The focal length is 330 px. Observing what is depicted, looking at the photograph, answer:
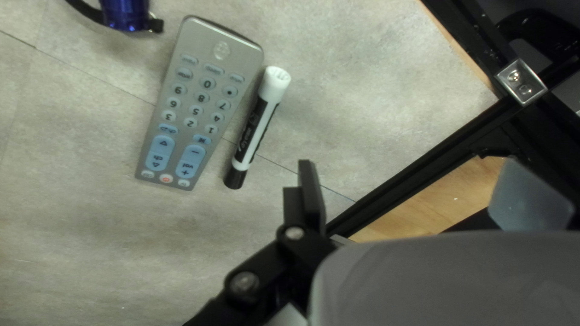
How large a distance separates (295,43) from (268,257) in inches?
6.22

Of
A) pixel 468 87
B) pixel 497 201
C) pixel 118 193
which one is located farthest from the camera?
pixel 118 193

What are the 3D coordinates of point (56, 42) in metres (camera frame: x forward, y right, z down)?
(0.202, -0.144, -0.077)

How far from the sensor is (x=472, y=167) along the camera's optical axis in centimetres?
32.8

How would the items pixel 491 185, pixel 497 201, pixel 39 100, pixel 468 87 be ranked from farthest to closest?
pixel 491 185 > pixel 468 87 > pixel 39 100 > pixel 497 201

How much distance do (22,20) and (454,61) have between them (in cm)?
28.1

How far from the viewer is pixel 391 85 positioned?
0.810 feet

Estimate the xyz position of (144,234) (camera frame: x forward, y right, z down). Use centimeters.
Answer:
(36.1, -15.9, 7.7)

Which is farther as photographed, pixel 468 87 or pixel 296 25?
pixel 468 87

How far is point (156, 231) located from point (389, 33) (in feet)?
0.994

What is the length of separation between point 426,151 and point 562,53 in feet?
0.388

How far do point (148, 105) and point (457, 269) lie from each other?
230 millimetres

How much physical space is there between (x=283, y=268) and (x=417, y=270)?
42 millimetres

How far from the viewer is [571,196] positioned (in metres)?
0.116

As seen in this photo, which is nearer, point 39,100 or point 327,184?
point 39,100

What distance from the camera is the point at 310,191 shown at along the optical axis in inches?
4.78

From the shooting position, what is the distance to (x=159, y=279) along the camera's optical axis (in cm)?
43.9

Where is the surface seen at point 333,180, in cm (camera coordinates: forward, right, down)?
(32.2, 4.5, 1.5)

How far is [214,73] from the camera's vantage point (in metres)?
0.196

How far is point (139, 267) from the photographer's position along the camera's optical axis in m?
0.410

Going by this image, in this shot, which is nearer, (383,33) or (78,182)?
(383,33)

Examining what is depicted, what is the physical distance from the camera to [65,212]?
322 mm

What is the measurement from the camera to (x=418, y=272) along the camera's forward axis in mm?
73
